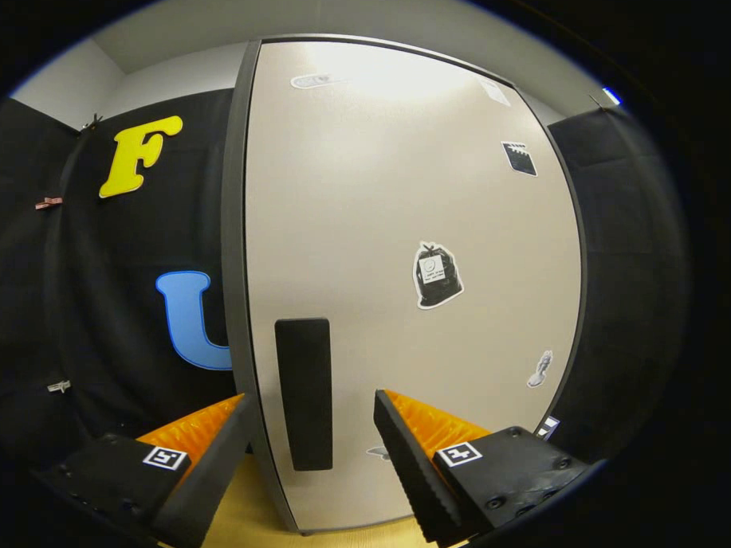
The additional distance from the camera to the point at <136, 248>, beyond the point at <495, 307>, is 0.253 m.
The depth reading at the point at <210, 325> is 0.538 m.
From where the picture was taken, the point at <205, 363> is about 0.528 m away.
